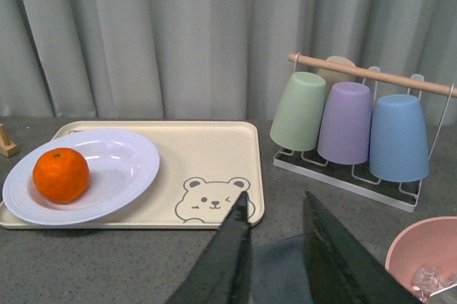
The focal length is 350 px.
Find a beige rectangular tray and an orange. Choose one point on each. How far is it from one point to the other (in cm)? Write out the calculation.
Beige rectangular tray: at (212, 157), depth ≈ 63.8 cm
Orange: at (60, 173), depth ≈ 49.2 cm
Gap in the image plane ≈ 20.6 cm
Depth gap = 63.8 − 49.2 = 14.6 cm
Straight-line distance = √(gap in the image plane² + depth gap²) = √(20.6² + 14.6²) = 25.2 cm
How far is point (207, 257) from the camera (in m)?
0.073
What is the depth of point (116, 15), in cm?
63.2
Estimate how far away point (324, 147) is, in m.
0.536
